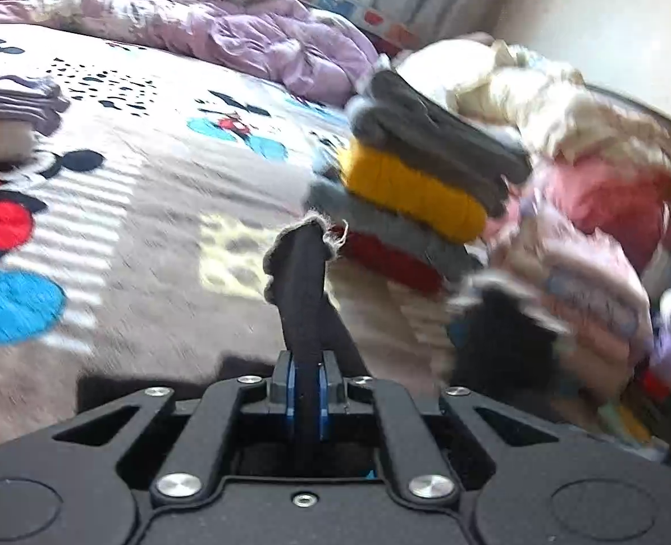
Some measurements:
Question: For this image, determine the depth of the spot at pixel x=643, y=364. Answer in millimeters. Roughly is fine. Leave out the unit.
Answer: 433

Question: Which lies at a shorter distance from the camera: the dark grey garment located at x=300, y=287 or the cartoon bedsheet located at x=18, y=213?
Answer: dark grey garment

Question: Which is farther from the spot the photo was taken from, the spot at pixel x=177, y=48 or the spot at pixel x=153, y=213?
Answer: spot at pixel x=177, y=48

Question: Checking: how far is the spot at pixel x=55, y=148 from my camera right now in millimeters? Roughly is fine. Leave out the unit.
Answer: 420

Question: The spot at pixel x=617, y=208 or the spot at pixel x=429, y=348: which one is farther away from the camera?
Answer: spot at pixel x=617, y=208

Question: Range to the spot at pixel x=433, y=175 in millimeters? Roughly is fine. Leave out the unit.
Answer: 489

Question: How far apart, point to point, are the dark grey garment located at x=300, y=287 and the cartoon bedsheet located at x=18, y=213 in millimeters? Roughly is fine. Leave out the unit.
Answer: 321

